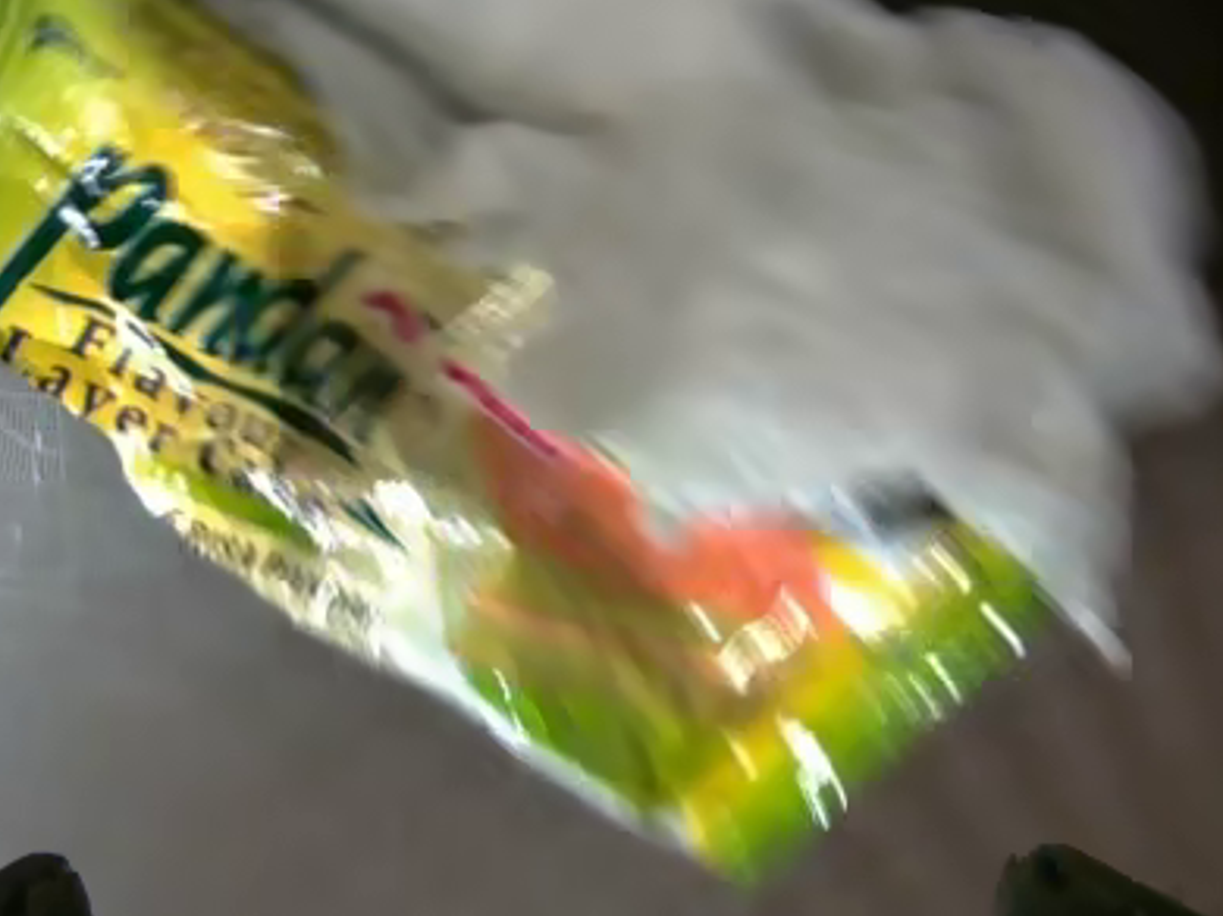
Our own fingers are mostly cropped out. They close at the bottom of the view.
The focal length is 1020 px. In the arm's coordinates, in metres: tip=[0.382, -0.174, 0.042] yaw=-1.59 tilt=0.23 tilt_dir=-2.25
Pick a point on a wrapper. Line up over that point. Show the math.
Wrapper: at (465, 450)
Where the gripper would land: (483, 696)
Gap right in the picture ≈ -0.001 m
Gap up in the picture ≈ 0.027 m
Picture right, in the arm's axes = (cos(yaw), sin(yaw)) = (cos(-1.59), sin(-1.59)) = (-0.019, -1.000)
Picture up, in the arm's axes = (-sin(yaw), cos(yaw)) = (1.000, -0.019)
Move = gap right × picture right + gap up × picture up = -0.001 × (-0.019, -1.000) + 0.027 × (1.000, -0.019) = (0.027, 0.000) m
New position = tip + move = (0.382, -0.174) + (0.027, 0.000) = (0.409, -0.174) m
Distance to move = √(0.027² + 0.000²) = 0.027 m
Lined up before the move (within 0.02 m)? 0.027 ≥ 0.02, so no
